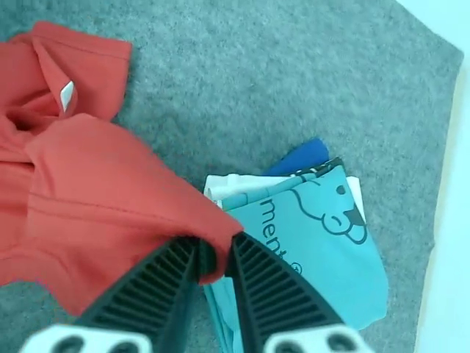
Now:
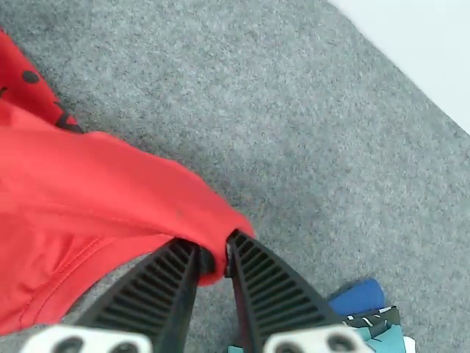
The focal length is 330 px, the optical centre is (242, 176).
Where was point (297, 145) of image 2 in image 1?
[220, 22]
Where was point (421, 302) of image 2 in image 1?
[366, 157]
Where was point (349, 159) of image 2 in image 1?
[277, 31]
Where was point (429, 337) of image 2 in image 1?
[378, 186]
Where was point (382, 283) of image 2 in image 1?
[327, 144]
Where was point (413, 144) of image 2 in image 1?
[337, 10]
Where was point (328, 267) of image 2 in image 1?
[274, 135]
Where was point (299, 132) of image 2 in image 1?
[220, 7]
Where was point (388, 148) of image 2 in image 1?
[313, 16]
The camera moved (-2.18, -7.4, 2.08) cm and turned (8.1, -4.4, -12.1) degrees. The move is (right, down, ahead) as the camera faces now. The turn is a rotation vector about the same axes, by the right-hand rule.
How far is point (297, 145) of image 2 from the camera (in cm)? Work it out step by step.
Match in image 1: (220, 22)
Lens distortion: small
Corrected for the turn = (220, 22) rotated by (-8.1, 4.4, 12.1) degrees = (272, 77)
Disparity in y = 77 - 145 = -68 px
Pixels from centre = 77 - 176 = -99 px
Depth = (focal length * move down - pixels from centre * move ahead) / disparity = (330 * (-7.4) - (-99) * 2.08) / (-68) = (-2442 - (-205.92)) / (-68) = -2236.08 / (-68) = 32.9 cm
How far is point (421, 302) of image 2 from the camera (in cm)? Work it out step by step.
Match in image 1: (366, 157)
Lens distortion: small
Corrected for the turn = (366, 157) rotated by (-8.1, 4.4, 12.1) degrees = (393, 234)
Disparity in y = 234 - 302 = -68 px
Pixels from centre = 234 - 176 = 58 px
Depth = (focal length * move down - pixels from centre * move ahead) / disparity = (330 * (-7.4) - 58 * 2.08) / (-68) = (-2442 - 120.64) / (-68) = -2562.64 / (-68) = 37.7 cm
